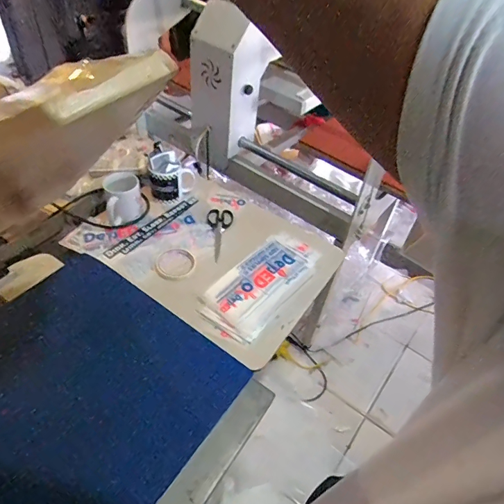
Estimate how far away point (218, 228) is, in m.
0.99
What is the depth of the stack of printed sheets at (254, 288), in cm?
88.8
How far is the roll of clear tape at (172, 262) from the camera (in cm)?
90.6
